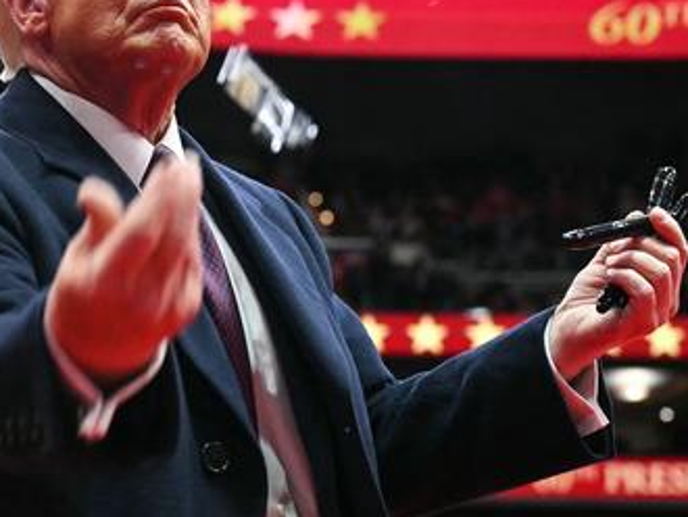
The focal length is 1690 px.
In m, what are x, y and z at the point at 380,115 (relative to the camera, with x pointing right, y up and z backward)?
(0.45, 1.77, -20.93)

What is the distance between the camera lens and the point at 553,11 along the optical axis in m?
18.5

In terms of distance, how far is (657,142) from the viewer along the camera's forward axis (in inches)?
822

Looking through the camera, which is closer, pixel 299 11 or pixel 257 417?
pixel 257 417

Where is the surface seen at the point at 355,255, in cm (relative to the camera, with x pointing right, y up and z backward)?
(12, 3, -1756)

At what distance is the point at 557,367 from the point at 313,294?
259 mm

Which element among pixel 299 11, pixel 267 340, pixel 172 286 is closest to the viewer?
pixel 172 286

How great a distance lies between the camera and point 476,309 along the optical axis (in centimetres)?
1729

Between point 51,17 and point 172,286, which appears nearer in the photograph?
point 172,286

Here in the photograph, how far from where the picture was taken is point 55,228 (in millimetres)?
1506

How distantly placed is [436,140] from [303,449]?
19622mm

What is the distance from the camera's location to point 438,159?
20926 millimetres

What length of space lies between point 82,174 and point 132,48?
0.44 feet

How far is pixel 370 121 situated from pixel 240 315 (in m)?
19.4

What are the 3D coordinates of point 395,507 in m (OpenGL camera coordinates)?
(0.05, -0.27, -1.83)

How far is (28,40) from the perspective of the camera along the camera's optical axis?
1.72 metres

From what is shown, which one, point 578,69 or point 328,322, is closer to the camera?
point 328,322

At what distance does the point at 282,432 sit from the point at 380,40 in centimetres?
1663

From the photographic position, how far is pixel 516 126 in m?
21.1

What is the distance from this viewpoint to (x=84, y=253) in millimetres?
1174

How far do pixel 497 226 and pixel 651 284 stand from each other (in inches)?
686

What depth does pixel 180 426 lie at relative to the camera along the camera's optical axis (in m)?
1.38

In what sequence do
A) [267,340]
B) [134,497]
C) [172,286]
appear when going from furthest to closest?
1. [267,340]
2. [134,497]
3. [172,286]
